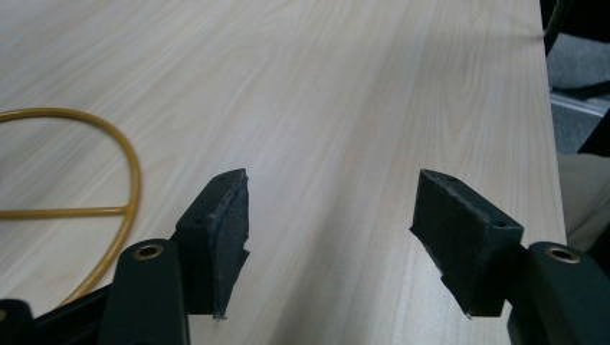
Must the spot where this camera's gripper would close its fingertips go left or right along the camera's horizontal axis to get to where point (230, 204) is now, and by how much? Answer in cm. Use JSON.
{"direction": "left", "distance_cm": 2.9}

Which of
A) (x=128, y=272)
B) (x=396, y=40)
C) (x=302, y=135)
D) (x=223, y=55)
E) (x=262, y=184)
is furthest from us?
(x=396, y=40)

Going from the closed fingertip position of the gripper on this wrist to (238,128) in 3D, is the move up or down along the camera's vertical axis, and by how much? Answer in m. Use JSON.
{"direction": "up", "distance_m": 0.038}

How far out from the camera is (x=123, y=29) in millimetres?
277

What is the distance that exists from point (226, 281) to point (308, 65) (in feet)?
0.707

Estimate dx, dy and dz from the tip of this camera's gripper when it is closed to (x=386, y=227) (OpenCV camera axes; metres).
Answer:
(0.037, 0.024, 0.066)

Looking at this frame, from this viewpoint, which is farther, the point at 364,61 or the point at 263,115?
the point at 364,61

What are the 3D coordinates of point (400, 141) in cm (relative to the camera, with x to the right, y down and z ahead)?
(6.6, -2.2, 21.6)

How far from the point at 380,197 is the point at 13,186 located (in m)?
0.217

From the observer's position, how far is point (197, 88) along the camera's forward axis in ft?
0.780

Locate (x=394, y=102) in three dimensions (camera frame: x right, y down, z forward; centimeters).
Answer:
(6.8, -5.3, 23.8)

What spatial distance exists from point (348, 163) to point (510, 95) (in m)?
0.154

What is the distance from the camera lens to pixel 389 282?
0.162m

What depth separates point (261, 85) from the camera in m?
0.242

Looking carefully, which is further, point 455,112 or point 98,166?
point 455,112

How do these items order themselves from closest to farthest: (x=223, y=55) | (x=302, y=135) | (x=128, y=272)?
(x=128, y=272)
(x=302, y=135)
(x=223, y=55)

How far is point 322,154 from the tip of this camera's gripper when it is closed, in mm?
96

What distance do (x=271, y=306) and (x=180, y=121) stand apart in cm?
14.0

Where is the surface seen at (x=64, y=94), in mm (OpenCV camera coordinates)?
(-178, -58, 228)

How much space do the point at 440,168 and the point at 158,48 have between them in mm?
244

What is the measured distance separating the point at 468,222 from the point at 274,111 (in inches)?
6.79

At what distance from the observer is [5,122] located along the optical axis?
20.8cm

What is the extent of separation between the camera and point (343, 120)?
22.6cm

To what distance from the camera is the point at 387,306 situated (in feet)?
0.509

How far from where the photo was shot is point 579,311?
2.04 inches

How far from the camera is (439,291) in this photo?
16.1 centimetres

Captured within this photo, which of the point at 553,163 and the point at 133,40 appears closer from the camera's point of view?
the point at 553,163
